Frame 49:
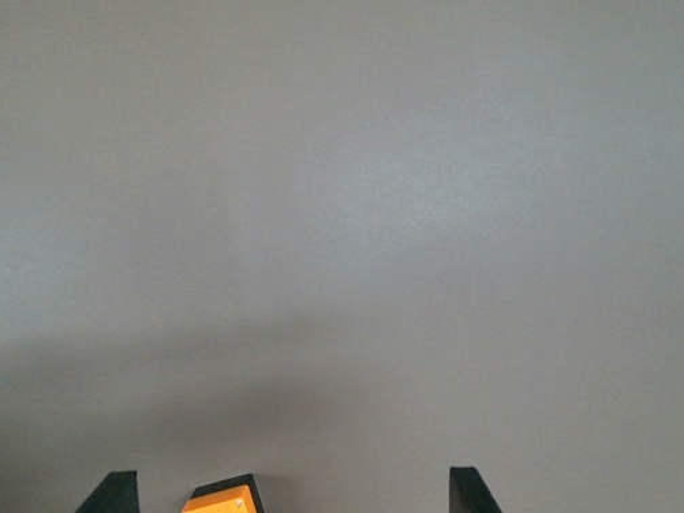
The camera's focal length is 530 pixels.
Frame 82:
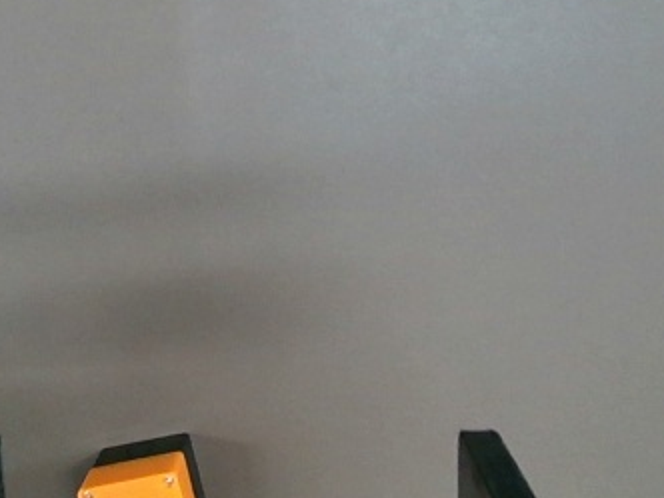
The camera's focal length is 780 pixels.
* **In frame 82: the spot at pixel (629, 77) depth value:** 551 mm
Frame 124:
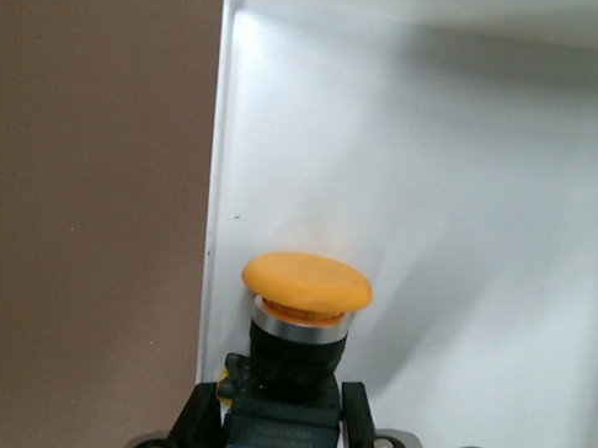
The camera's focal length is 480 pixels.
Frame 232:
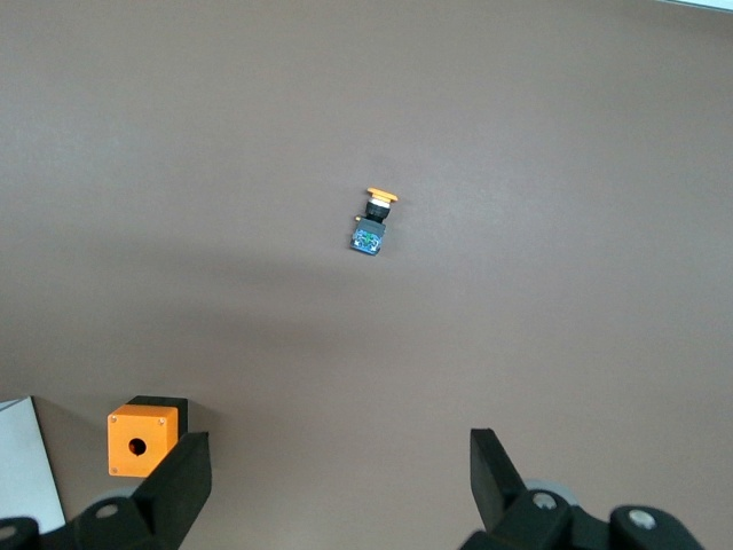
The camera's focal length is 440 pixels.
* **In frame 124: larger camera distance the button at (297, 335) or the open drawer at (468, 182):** The open drawer
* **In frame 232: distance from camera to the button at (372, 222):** 532 mm
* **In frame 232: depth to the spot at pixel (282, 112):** 543 mm
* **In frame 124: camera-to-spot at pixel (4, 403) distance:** 381 mm
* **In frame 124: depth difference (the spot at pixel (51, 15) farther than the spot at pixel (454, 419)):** 163 mm
